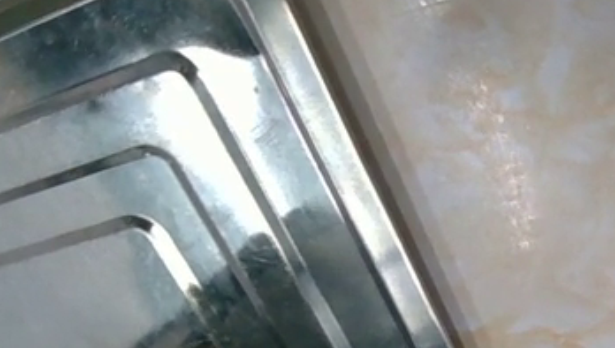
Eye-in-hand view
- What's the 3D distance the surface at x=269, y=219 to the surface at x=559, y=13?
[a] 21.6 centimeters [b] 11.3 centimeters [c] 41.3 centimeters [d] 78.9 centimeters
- b
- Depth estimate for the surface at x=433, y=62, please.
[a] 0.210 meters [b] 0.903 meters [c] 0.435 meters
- a
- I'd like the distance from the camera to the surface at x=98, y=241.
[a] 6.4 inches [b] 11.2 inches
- b
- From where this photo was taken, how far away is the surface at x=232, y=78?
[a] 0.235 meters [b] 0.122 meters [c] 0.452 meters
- a
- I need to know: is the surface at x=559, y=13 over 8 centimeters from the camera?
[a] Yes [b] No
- a
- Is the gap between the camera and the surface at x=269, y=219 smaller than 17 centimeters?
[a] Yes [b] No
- b
